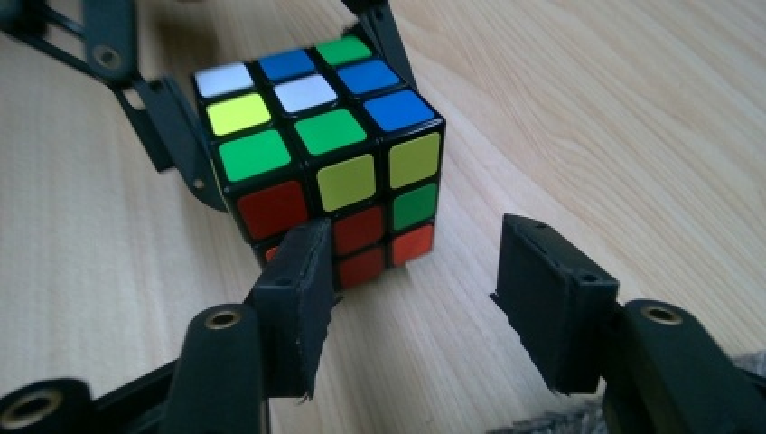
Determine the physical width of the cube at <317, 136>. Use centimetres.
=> 4.8 cm.
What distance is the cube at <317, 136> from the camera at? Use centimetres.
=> 8.2 cm.
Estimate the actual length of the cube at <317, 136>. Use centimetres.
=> 7.3 cm.
